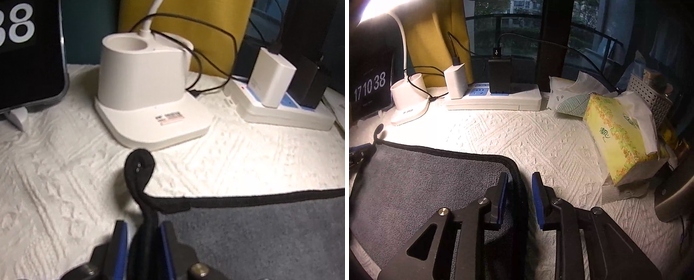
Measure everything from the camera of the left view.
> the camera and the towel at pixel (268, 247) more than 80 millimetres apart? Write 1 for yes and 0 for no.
1
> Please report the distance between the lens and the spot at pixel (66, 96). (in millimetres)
219 millimetres
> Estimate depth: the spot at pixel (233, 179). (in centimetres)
17.9 centimetres
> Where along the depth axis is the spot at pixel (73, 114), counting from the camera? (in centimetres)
19.9 centimetres
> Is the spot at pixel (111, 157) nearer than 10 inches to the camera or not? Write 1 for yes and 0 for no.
1
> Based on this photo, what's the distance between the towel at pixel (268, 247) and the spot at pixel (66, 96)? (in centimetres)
23.8 centimetres
